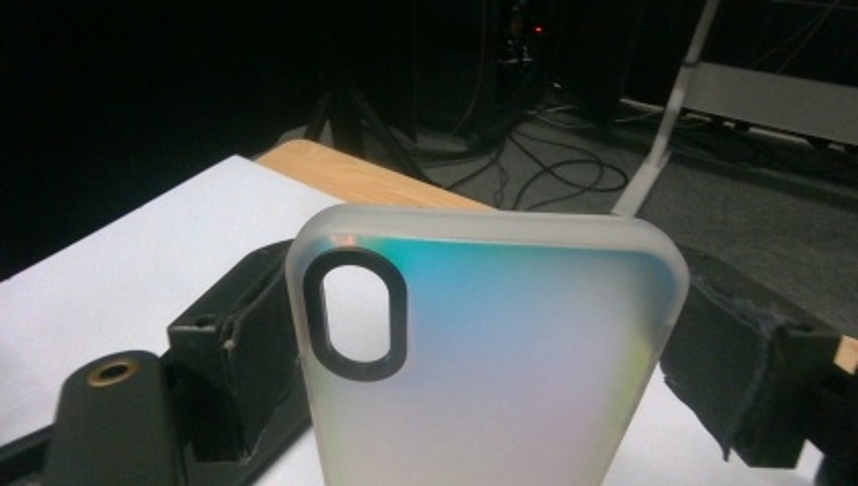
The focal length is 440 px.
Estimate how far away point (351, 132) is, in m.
1.571
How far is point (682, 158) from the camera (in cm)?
164.9
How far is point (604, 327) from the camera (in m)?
0.075
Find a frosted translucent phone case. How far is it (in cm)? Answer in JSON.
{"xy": [537, 298], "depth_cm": 7.3}
